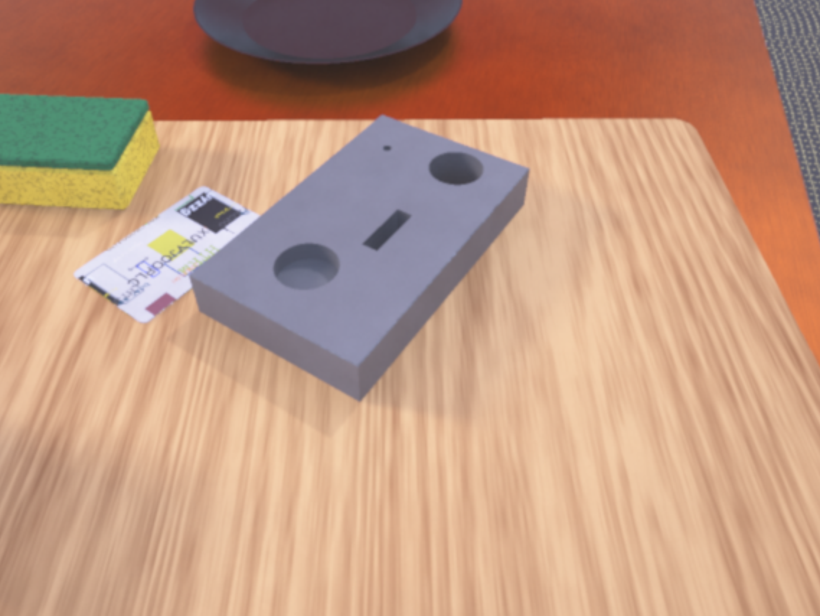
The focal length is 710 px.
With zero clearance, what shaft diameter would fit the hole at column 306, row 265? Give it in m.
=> 0.029 m
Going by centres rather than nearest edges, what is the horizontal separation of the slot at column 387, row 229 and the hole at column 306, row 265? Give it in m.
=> 0.043 m
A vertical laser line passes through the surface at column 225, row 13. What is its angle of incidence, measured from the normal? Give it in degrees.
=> 23 degrees
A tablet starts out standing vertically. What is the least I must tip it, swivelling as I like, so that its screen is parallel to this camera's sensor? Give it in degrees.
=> 48 degrees
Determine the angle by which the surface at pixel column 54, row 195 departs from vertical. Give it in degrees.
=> 0 degrees
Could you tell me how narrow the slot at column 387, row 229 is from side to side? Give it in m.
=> 0.008 m
